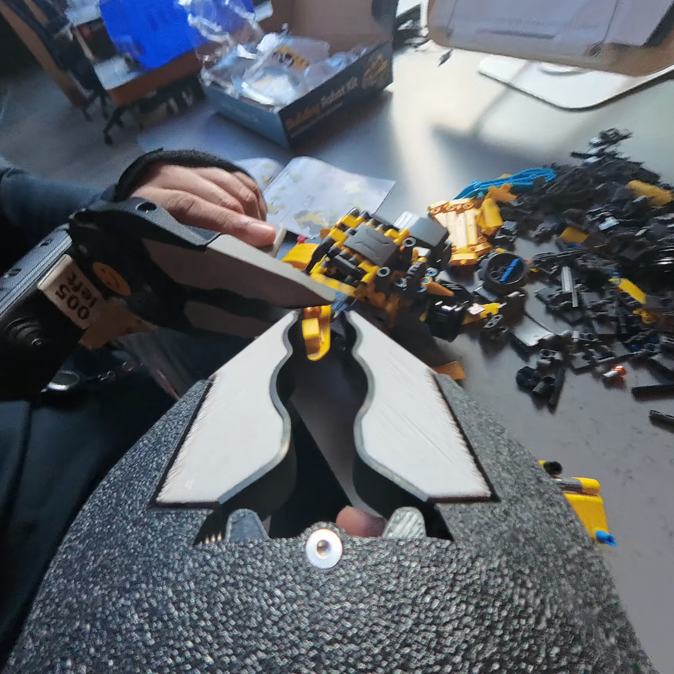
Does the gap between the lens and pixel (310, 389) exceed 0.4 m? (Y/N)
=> N
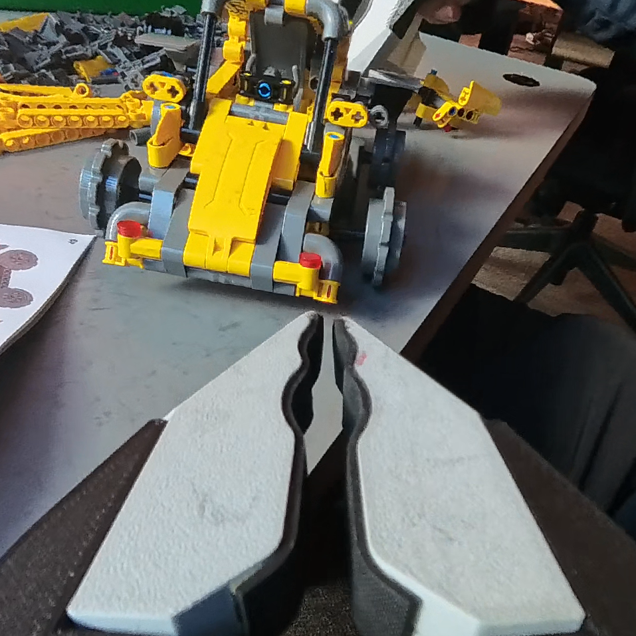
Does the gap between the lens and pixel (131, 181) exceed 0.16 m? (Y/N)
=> Y
